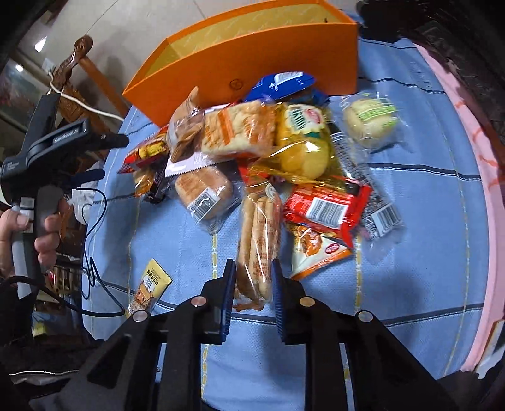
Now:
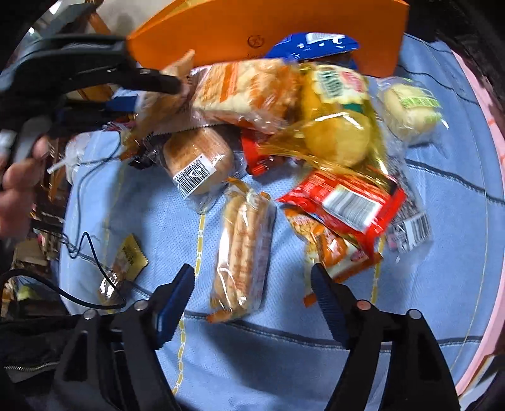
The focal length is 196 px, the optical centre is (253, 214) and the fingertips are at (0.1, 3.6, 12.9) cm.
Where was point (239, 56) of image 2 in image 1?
[225, 98]
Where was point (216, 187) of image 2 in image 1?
[221, 212]
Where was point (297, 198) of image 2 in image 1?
[287, 215]
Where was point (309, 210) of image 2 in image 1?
[297, 221]
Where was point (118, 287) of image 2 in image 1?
[146, 305]
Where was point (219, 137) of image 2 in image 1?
[219, 172]
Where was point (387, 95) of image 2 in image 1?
[348, 113]
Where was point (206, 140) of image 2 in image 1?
[210, 175]
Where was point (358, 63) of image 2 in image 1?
[321, 86]
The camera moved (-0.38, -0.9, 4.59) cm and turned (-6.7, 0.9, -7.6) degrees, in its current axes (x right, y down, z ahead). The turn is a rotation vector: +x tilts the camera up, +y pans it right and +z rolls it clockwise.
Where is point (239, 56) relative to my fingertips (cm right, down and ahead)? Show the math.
Same point in image 1: (225, 98)
Lens distortion: too large to triangulate
Depth ≈ 17.5 cm
Right of the camera ≈ -1.6 cm
Down from the camera ≈ -18.6 cm
From the fingertips = (right, down, depth) - fingertips = (-1.6, -18.6, 17.5) - (0.1, 3.6, 12.9) = (-1.7, -22.2, 4.6) cm
Would the fingertips close on that exact spot? no
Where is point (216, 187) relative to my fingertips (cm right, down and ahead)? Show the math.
Same point in image 1: (221, 212)
Lens distortion: small
Corrected for the turn = (221, 212) rotated by (6.7, -0.9, 7.6) degrees = (220, 184)
Disparity in x = 220 - 216 = 4 px, too small to triangulate
Depth ≈ 16.0 cm
Right of the camera = (x - centre x) · depth / focal length = (216 - 253) · 16.0 / 196 = -3.0 cm
Down from the camera = (y - centre y) · depth / focal length = (187 - 214) · 16.0 / 196 = -2.2 cm
From the fingertips = (right, down, depth) - fingertips = (-3.0, -2.2, 16.0) - (0.1, 3.6, 12.9) = (-3.1, -5.8, 3.1) cm
Would the fingertips close on that exact spot? no
